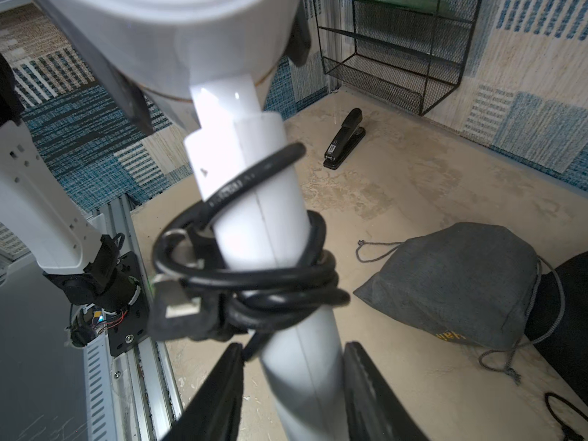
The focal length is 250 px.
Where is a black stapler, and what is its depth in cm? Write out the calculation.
Location: (351, 133)
Edges: (326, 166), (361, 117)
Span in the image = √((361 − 326)² + (166 − 117)²) = 60 px
True span ≈ 14.9 cm
Depth = focal length × true span / span in the image = 250 × 14.9 / 60 = 62.1 cm
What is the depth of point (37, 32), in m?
0.45
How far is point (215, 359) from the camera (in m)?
0.39
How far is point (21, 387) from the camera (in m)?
0.42
